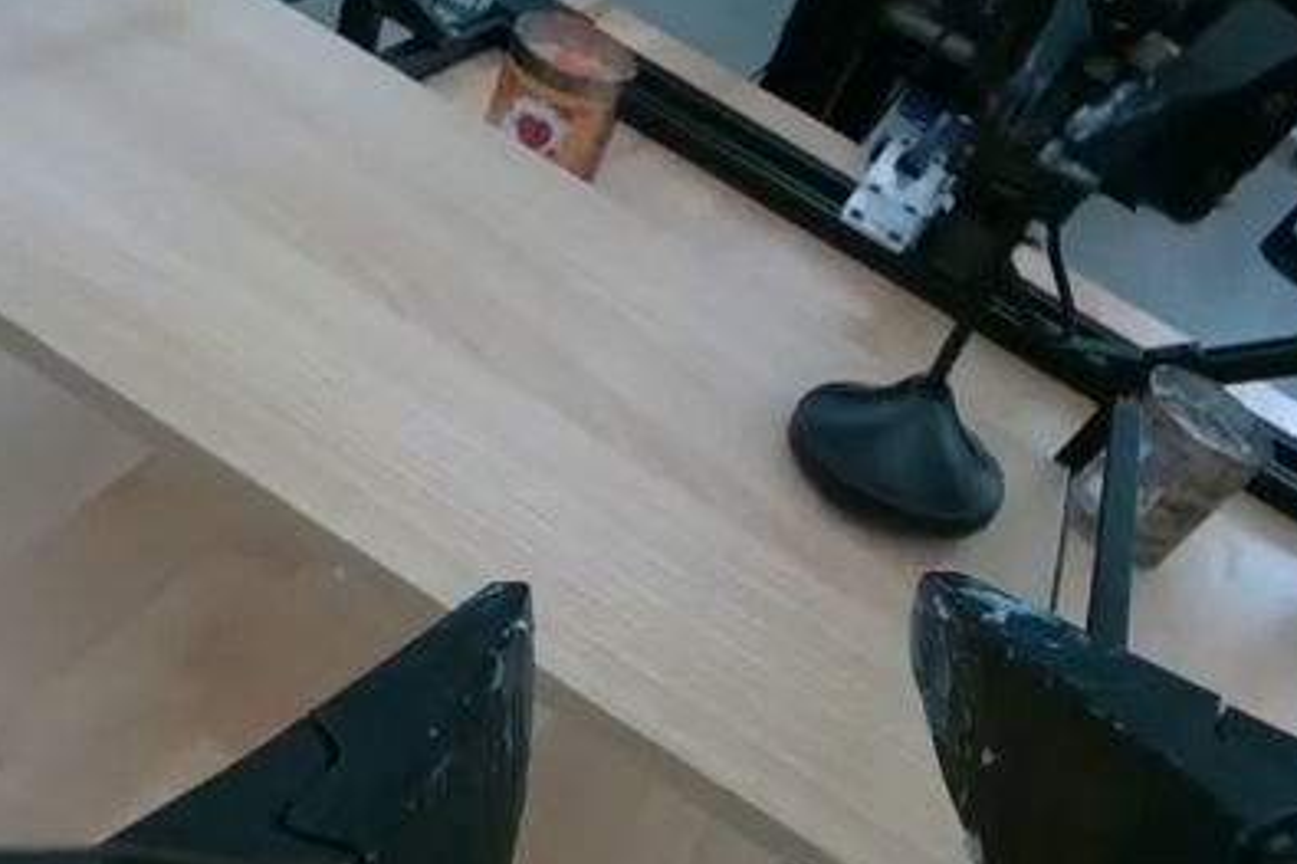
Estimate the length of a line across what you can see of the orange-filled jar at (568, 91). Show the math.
Physical span ≈ 6.7 cm
Edge pixels: (504, 69), (616, 109)
Apparent span = √((616 − 504)² + (109 − 69)²) = 119 px
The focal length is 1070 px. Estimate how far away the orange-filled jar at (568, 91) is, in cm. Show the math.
Depth = focal length × physical span / apparent span = 1070 × 6.7 / 119 = 60.2 cm
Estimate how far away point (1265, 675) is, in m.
0.576
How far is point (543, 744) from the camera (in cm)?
39.2
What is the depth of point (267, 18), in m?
0.394
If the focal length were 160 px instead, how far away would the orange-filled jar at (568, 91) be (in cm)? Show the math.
Depth = focal length × physical span / apparent span = 160 × 6.7 / 119 = 9.0 cm
